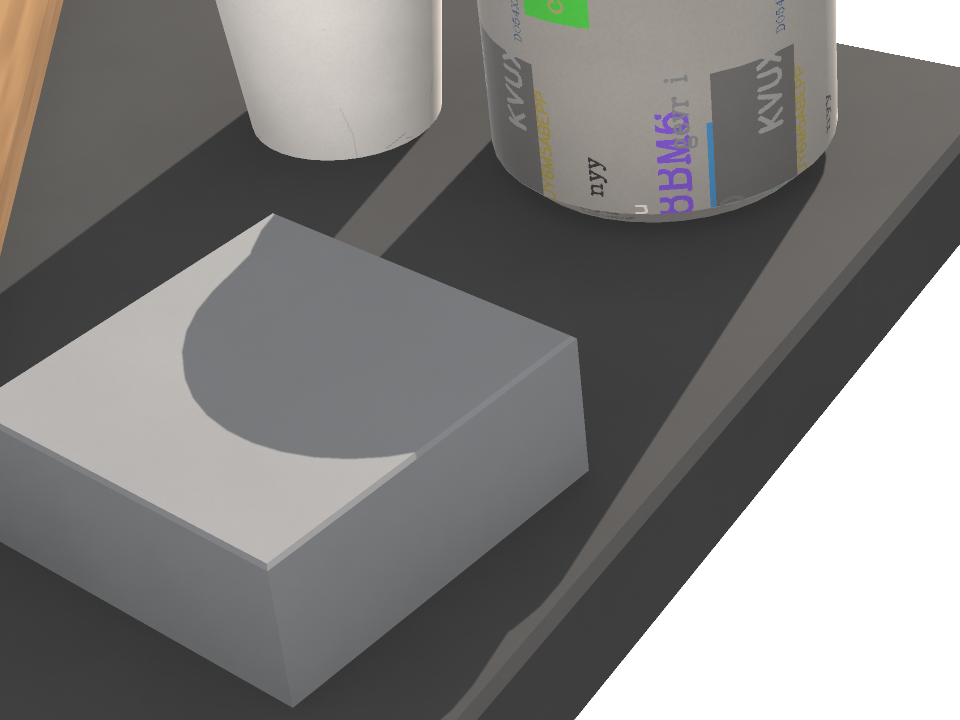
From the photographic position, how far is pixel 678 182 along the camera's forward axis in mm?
569

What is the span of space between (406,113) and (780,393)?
0.427 ft

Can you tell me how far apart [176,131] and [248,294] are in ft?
0.45

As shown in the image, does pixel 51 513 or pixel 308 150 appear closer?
pixel 51 513

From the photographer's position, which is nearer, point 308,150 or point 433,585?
point 433,585

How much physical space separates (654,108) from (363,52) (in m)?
0.08

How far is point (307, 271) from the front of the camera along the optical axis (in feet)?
1.70

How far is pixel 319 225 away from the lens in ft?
1.95

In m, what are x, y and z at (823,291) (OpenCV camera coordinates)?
(0.074, -0.015, 0.553)

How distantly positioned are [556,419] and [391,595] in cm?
5.0

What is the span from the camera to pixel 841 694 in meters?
1.71

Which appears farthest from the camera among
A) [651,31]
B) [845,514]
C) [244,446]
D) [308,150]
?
[845,514]

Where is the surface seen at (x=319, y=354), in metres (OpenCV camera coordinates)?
(-0.031, -0.001, 0.492)

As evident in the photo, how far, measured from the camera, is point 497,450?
0.48m

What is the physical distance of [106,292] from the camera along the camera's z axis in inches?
22.84

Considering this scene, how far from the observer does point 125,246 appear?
1.954 ft

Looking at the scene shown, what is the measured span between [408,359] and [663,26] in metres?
0.11

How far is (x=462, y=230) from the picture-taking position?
0.59m

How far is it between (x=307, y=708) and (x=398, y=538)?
3.5 cm

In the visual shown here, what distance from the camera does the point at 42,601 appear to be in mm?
492

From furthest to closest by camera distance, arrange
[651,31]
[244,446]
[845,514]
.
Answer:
[845,514]
[651,31]
[244,446]

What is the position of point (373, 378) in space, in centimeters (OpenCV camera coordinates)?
(-2.0, 0.3, 48.4)
